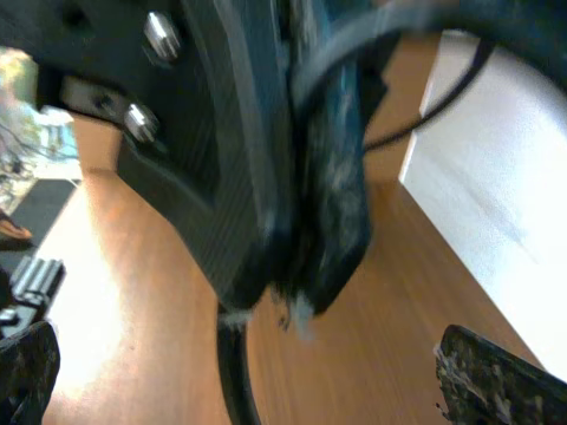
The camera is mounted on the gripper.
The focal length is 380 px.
Q1. Work out how far pixel (98, 92) is from the camera's viewpoint. Round it.
A1. 11 centimeters

Q2. Give me the depth of pixel (404, 57). Round it.
A2. 90 centimeters

Q3. What's the distance between pixel (46, 301) and pixel (408, 397)? Round it.
A3. 53 centimeters

Q4. Tell me how far into the scene pixel (408, 397) sits, measured from the camera. Round it.
A4. 53 centimeters

Q5. Is it more than 50 centimeters from the camera to pixel (489, 189)?
A5. yes

